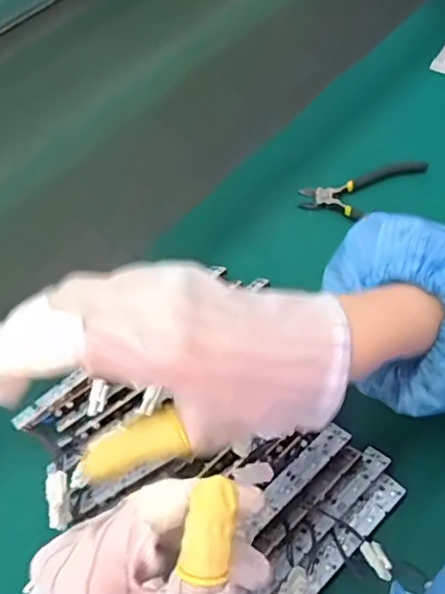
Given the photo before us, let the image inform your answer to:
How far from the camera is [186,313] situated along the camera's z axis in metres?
0.239

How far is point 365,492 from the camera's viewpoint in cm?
38.9

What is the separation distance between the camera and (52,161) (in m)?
0.871

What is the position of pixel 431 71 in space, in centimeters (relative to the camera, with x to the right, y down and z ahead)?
(23.3, -25.0, 60.7)

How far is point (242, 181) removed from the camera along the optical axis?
52.1cm

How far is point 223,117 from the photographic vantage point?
2.792 feet

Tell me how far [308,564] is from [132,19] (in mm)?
757

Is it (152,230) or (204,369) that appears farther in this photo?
(152,230)

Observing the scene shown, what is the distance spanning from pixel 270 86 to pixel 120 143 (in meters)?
0.243

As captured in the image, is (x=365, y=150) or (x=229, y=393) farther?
(x=365, y=150)

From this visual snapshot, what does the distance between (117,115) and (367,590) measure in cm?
72.6

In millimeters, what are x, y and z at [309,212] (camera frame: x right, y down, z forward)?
(85, -80, 538)

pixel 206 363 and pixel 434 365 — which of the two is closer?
pixel 206 363

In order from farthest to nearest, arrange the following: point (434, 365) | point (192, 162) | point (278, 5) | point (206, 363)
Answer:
point (192, 162)
point (278, 5)
point (434, 365)
point (206, 363)

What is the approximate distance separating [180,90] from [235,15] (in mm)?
148

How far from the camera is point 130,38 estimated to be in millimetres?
842

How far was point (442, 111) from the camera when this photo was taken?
23.86 inches

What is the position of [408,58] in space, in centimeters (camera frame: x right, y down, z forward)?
(20.5, -26.0, 60.0)

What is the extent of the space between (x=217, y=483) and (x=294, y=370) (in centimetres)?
5.7

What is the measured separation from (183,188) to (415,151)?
16.28 inches

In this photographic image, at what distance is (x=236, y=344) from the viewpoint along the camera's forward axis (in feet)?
0.787

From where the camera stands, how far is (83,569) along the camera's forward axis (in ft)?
0.720

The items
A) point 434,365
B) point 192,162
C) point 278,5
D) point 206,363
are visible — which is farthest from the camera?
point 192,162
